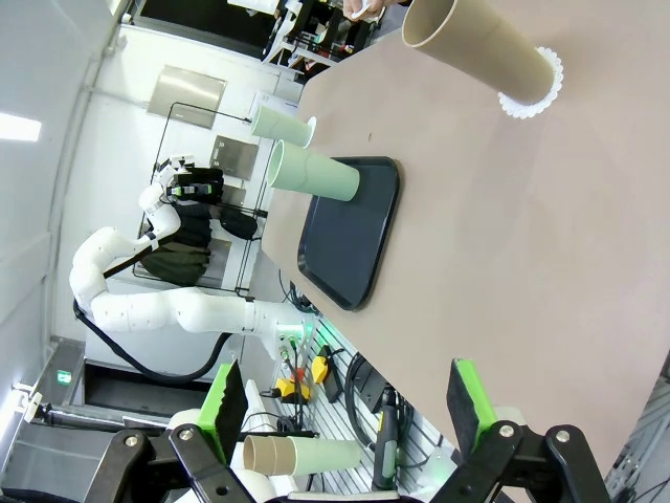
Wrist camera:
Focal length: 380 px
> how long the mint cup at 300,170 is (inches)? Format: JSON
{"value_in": 6.7}
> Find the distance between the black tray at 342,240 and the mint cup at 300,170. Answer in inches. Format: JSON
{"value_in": 6.3}
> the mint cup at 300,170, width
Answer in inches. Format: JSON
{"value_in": 2.9}
